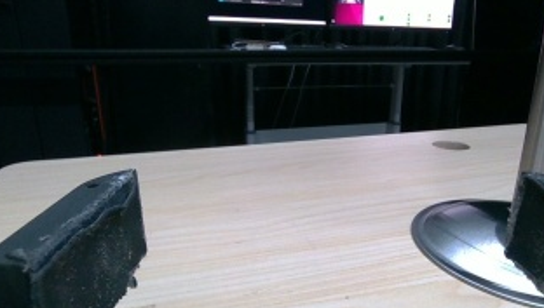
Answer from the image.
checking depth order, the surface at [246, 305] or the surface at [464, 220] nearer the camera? the surface at [246, 305]
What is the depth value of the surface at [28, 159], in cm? 116.6 centimetres
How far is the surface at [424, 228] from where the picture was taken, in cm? 27.5 centimetres
